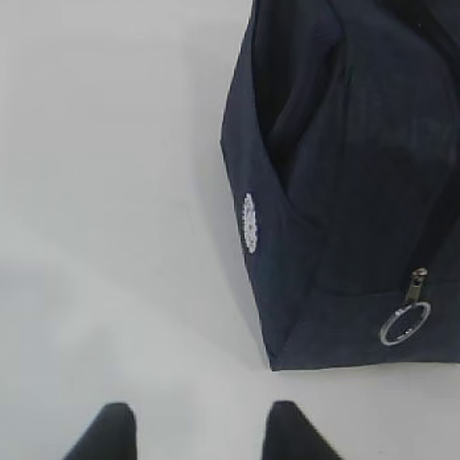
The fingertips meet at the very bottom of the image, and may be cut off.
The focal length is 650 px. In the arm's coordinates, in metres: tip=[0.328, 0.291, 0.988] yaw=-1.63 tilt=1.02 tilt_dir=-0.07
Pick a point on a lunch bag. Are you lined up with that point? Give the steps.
Lunch bag: pixel (373, 155)
Going straight down, the gripper lands: below the picture
Offset right in the picture ≈ 0.074 m
Offset up in the picture ≈ 0.155 m
Picture right, in the arm's axes = (cos(yaw), sin(yaw)) = (cos(-1.63), sin(-1.63)) = (-0.059, -0.998)
Picture up, in the arm's axes = (-sin(yaw), cos(yaw)) = (0.998, -0.059)
Move = offset right × picture right + offset up × picture up = 0.074 × (-0.059, -0.998) + 0.155 × (0.998, -0.059) = (0.150, -0.083) m
Goal = tip + move = (0.328, 0.291) + (0.150, -0.083) = (0.478, 0.208) m
Length of the move = √(0.150² + (-0.083)²) = 0.171 m
Lined up (within 0.02 m)? 0.171 ≥ 0.02, so no
